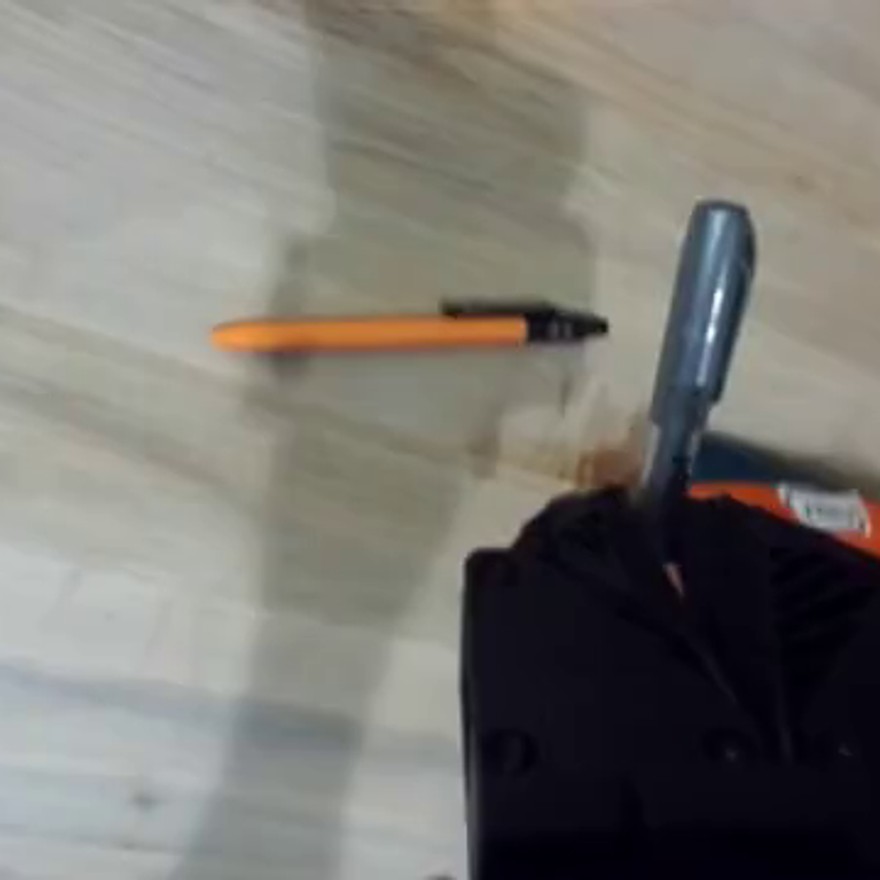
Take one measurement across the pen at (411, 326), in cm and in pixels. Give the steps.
True size ~ 14.6 cm
Edge pixels: (211, 333), (604, 320)
Size in the image = sqrt((604 - 211)**2 + (333 - 320)**2) = 393 px
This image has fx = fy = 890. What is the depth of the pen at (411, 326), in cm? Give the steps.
Distance from the camera = focal length * true size / size in the image = 890 * 14.6 / 393 = 33.1 cm
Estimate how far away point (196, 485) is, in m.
0.34
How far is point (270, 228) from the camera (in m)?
0.30
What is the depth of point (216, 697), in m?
0.38
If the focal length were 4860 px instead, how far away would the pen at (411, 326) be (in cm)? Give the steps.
Distance from the camera = focal length * true size / size in the image = 4860 * 14.6 / 393 = 180.5 cm
